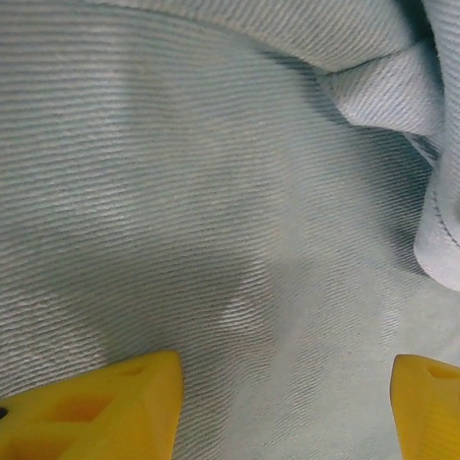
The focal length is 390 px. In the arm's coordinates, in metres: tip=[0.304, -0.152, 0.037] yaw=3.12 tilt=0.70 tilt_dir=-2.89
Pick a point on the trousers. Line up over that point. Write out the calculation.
Trousers: pixel (202, 188)
Where the gripper would land: (235, 332)
Gap right in the picture ≈ -0.008 m
Gap up in the picture ≈ 0.043 m
Picture right, in the arm's axes = (cos(yaw), sin(yaw)) = (cos(3.12), sin(3.12)) = (-1.000, 0.022)
Picture up, in the arm's axes = (-sin(yaw), cos(yaw)) = (-0.022, -1.000)
Move = gap right × picture right + gap up × picture up = -0.008 × (-1.000, 0.022) + 0.043 × (-0.022, -1.000) = (0.007, -0.043) m
New position = tip + move = (0.304, -0.152) + (0.007, -0.043) = (0.311, -0.195) m
Length of the move = √(0.007² + (-0.043)²) = 0.044 m
Lined up before moving (within 0.02 m)? 0.044 ≥ 0.02, so no
